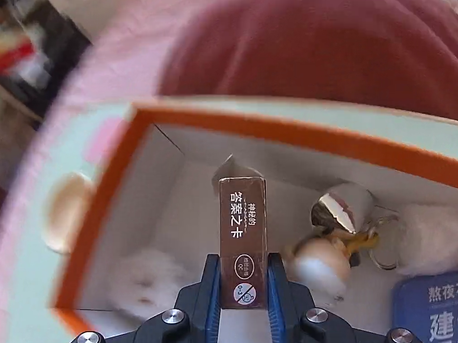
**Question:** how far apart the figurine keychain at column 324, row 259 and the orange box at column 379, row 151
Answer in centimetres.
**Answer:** Approx. 5.3 cm

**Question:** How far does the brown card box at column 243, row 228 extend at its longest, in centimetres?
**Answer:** Approx. 5.6 cm

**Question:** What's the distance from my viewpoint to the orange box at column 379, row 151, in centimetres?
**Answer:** Approx. 10.5 cm

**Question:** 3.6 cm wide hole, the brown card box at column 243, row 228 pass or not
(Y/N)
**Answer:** Y

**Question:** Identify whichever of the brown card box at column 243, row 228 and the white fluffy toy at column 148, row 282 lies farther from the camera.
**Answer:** The white fluffy toy

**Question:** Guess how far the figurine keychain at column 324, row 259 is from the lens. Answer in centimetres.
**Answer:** Approx. 11.8 cm

